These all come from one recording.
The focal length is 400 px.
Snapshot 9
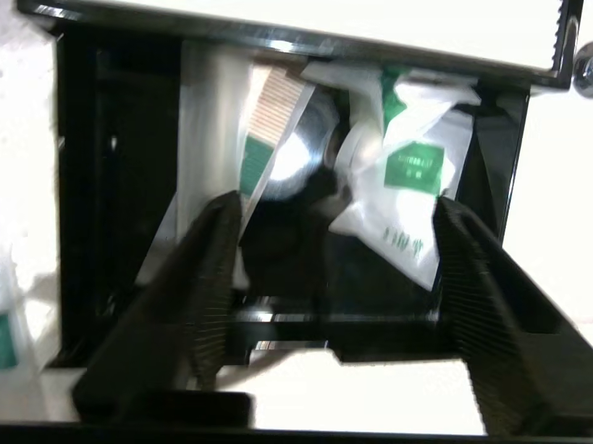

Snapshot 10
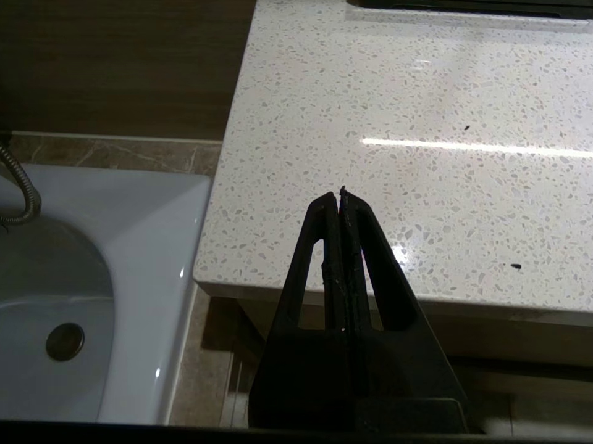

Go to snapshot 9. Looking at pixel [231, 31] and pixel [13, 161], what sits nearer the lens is pixel [231, 31].
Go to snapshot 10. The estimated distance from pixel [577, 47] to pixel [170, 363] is 528 mm.
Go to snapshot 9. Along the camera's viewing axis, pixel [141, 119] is 200 mm out.
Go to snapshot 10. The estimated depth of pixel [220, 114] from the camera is 592 mm.
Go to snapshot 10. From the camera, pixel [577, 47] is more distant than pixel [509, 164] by 51 mm.
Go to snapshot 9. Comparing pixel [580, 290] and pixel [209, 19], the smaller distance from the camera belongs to pixel [209, 19].
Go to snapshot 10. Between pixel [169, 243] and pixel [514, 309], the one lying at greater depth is pixel [169, 243].
